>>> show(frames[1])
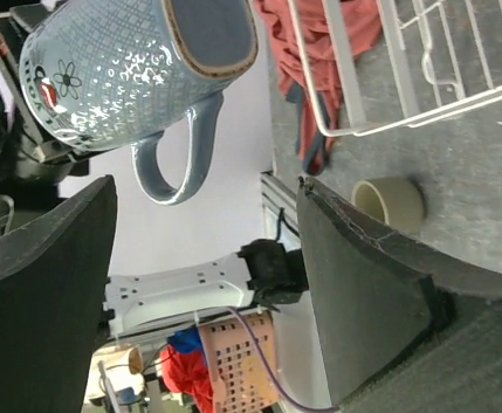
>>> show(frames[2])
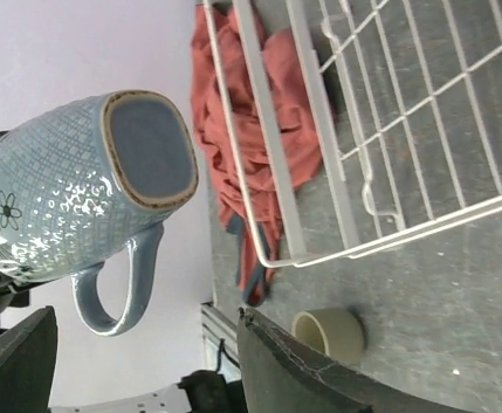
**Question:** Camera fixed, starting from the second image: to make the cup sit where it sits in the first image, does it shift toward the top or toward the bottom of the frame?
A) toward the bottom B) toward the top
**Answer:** B

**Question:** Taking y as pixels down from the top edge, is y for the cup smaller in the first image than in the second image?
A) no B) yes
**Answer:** B

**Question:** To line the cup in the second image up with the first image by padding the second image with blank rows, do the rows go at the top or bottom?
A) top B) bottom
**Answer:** B

